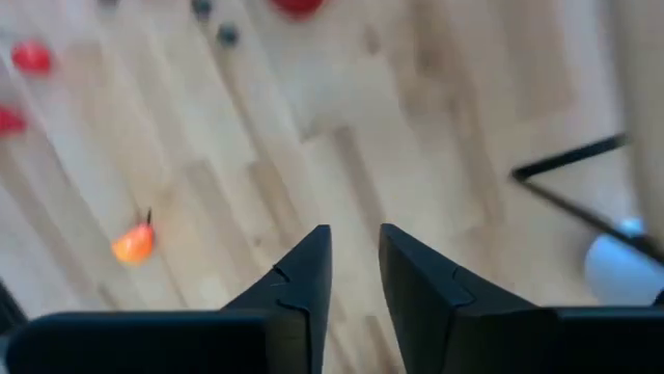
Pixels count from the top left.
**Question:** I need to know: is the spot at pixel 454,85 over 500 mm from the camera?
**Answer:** No

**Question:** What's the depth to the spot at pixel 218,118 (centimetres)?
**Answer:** 29.3 cm

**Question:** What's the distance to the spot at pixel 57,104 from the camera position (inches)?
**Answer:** 11.8 in

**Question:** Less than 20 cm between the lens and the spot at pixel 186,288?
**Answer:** No

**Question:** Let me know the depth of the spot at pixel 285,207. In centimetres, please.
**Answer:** 30.9 cm

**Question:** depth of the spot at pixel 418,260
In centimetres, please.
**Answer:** 8.0 cm

